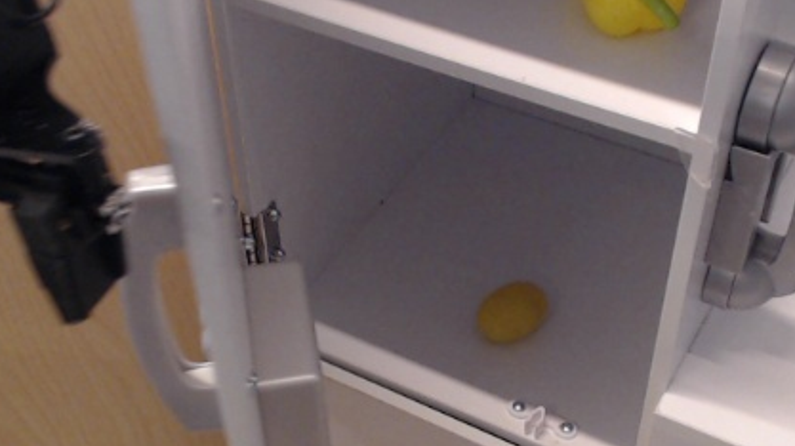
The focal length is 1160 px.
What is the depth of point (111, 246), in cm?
35.3
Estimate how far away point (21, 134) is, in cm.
30.8
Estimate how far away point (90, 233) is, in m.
0.345
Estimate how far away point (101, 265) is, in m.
0.354
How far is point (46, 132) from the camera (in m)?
0.308
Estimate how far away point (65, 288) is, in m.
0.337
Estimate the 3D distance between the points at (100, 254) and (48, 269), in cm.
2.2
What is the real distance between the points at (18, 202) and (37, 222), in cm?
0.7
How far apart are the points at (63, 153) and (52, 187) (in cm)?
1.6
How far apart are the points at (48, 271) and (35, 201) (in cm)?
2.8
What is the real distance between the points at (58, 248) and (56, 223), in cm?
0.9
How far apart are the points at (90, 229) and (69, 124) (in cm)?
3.4
